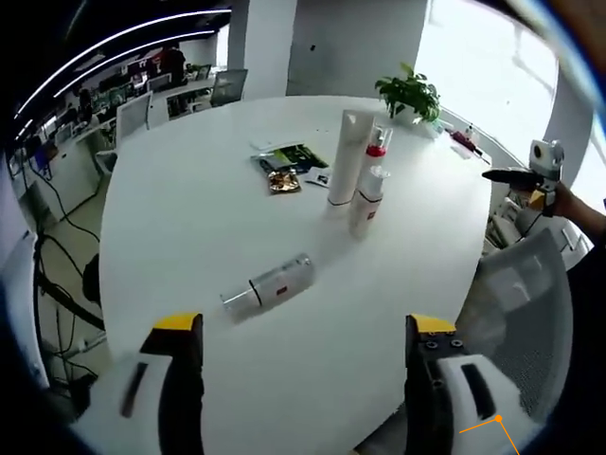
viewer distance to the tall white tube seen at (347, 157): 26 centimetres.
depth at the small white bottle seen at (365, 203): 27 centimetres.
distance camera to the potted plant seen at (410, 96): 76 centimetres.
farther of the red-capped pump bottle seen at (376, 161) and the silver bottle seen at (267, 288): The red-capped pump bottle.
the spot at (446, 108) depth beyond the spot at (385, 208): 123 centimetres.
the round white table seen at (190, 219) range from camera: 31 centimetres.
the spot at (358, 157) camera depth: 27 centimetres.
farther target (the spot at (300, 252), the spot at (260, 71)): The spot at (260, 71).
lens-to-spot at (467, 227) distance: 38 centimetres.
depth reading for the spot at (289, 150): 48 centimetres.
